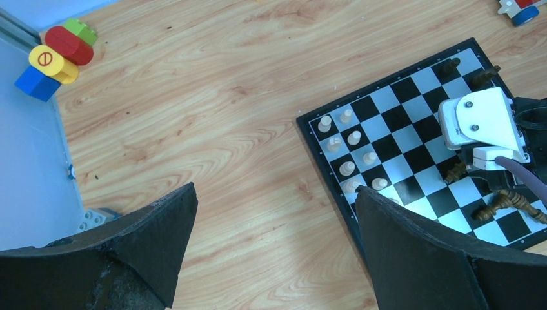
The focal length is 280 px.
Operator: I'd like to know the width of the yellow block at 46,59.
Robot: 0.037 metres.
